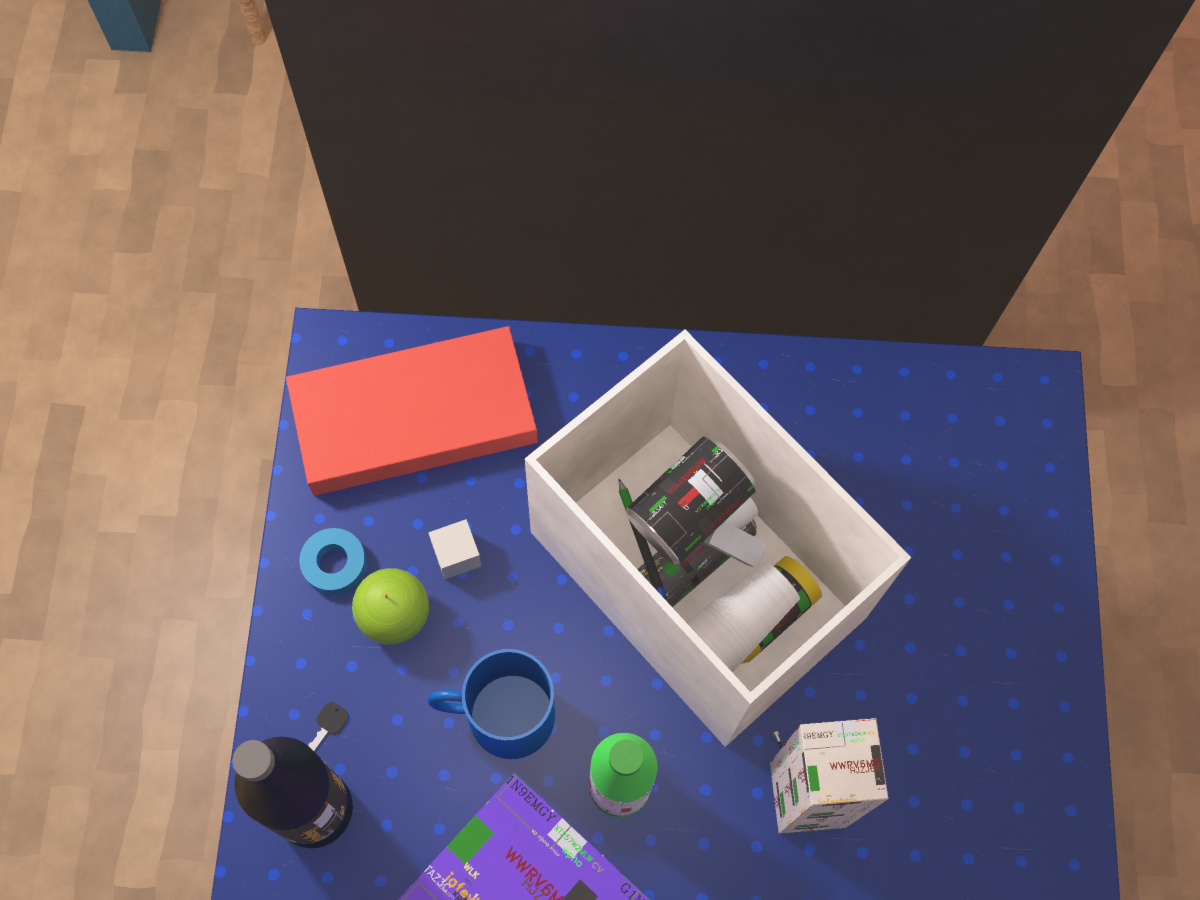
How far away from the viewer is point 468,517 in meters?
1.55

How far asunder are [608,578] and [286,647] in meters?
0.35

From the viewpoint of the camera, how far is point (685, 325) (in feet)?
6.88

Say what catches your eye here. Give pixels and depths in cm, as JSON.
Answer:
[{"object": "mug", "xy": [504, 703], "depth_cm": 147.5}, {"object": "cube", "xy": [455, 549], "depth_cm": 149.4}]

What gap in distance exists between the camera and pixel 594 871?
1367 mm

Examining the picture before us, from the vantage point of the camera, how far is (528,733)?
1.36 meters

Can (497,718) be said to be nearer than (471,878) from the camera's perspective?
No

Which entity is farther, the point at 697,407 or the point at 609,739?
the point at 697,407

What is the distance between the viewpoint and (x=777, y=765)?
1414mm

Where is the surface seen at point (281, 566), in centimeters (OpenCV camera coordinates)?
(-33.3, 12.2, 152.7)

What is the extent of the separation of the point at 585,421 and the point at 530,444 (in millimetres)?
230

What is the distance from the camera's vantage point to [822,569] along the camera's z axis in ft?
4.92

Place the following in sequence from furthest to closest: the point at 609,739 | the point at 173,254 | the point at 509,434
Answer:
the point at 173,254, the point at 509,434, the point at 609,739

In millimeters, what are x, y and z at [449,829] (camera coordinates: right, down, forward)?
(-148, 372, 1434)

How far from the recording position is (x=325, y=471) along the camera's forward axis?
1.52 meters

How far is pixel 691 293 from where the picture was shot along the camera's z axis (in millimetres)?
2003

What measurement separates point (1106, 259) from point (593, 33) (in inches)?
51.54

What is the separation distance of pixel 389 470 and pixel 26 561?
0.97m
